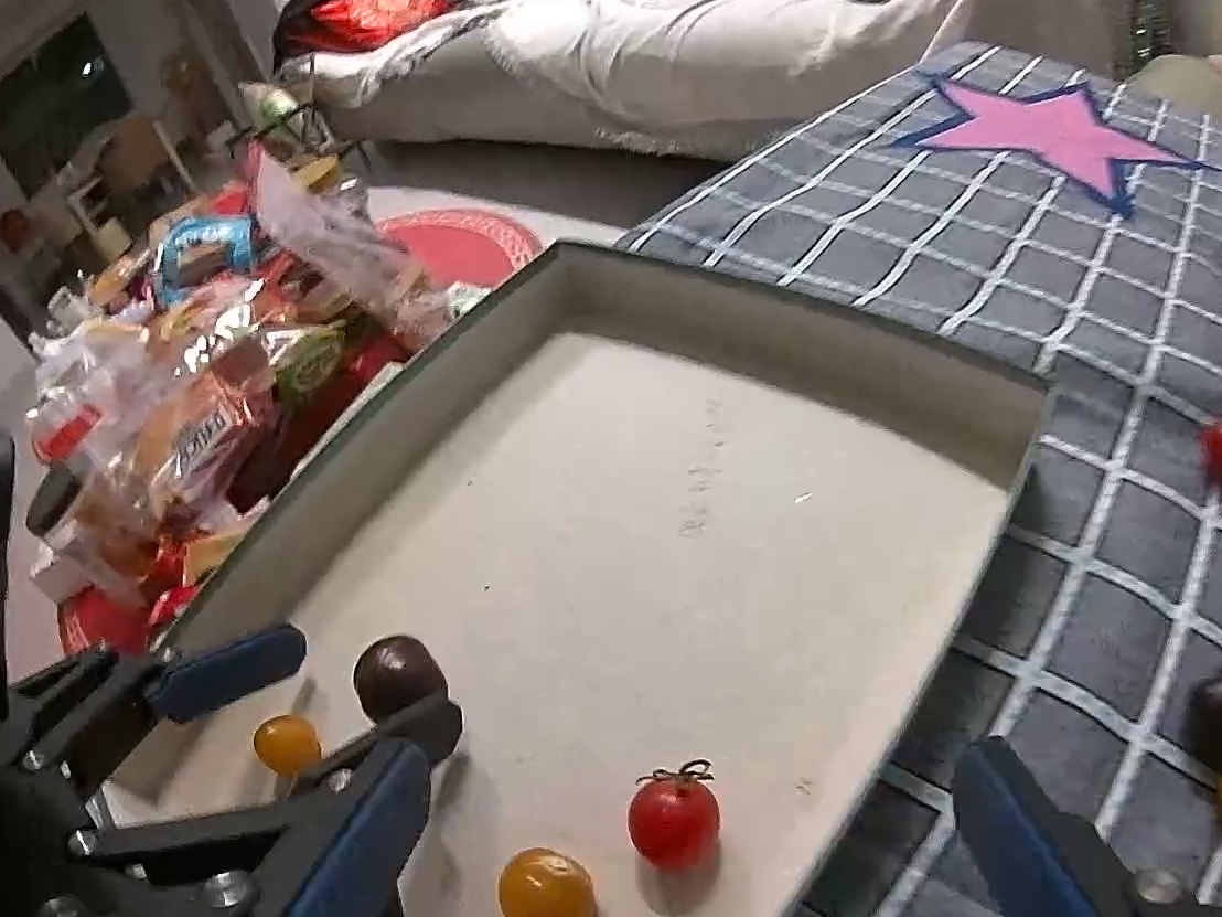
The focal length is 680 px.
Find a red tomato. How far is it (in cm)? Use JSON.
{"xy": [674, 819], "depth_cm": 14.4}
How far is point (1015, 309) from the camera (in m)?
0.24
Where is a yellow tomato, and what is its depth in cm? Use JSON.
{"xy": [547, 894], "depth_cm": 13.9}
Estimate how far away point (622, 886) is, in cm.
15.5
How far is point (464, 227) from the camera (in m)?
0.78
